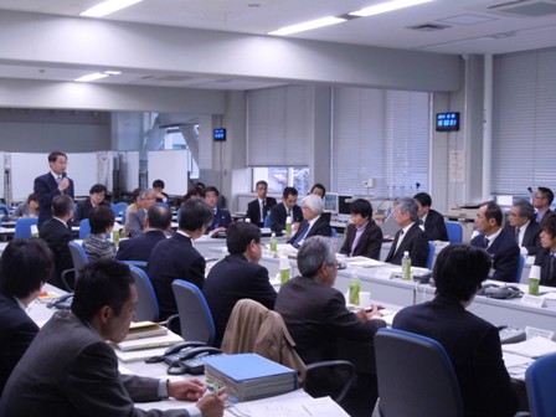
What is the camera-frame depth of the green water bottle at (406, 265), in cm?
618.4
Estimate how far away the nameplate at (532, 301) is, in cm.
511.0
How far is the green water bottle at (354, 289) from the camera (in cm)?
497.1
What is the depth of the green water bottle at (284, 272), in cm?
579.7
